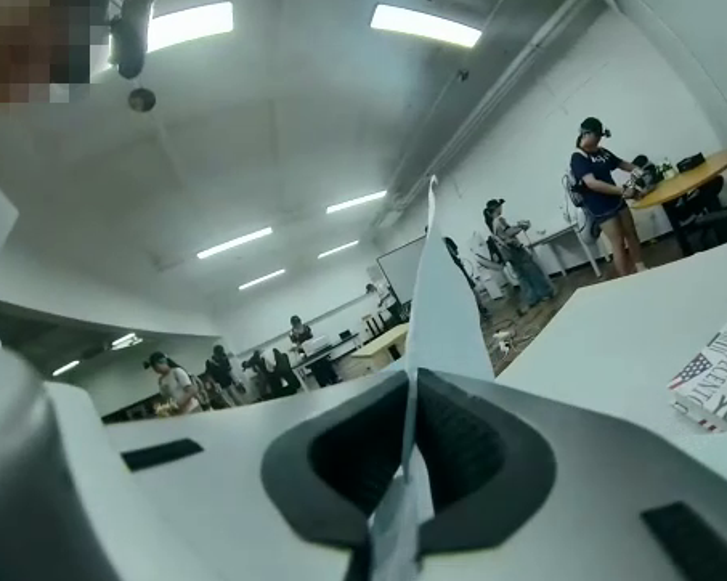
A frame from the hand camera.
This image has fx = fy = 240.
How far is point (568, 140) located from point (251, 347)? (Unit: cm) Approximately 773.9 centimeters.
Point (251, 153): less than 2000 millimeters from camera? No.
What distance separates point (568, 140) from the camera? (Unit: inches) 77.6 inches from the camera.
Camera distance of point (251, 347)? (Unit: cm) Approximately 631.2 centimeters.
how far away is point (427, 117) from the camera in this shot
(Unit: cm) 284.9 centimeters from the camera.
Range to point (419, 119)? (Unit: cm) I'd estimate 352.4 centimeters.
